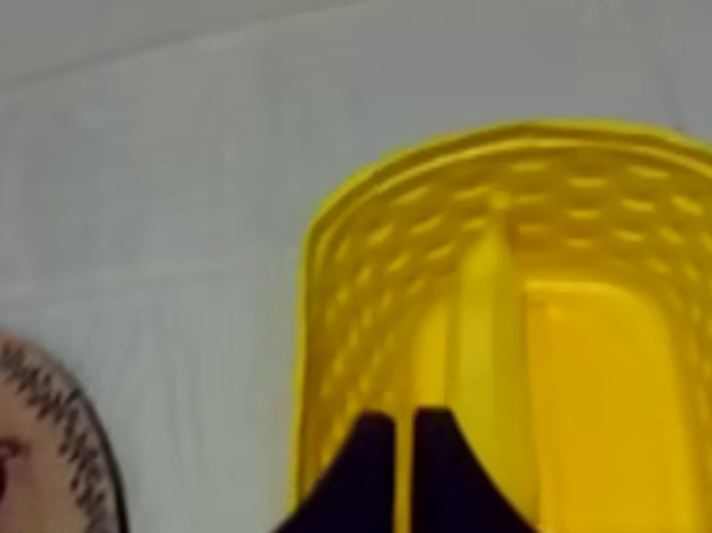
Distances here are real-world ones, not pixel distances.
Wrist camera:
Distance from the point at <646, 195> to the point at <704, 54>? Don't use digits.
Eighteen centimetres.
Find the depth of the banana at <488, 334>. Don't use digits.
Thirty-five centimetres.
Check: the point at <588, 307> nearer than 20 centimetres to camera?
No.
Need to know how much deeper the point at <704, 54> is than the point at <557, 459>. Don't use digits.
Eleven centimetres.
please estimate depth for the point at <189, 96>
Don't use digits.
Fifty-three centimetres.
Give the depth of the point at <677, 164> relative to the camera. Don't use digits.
Thirty-one centimetres.
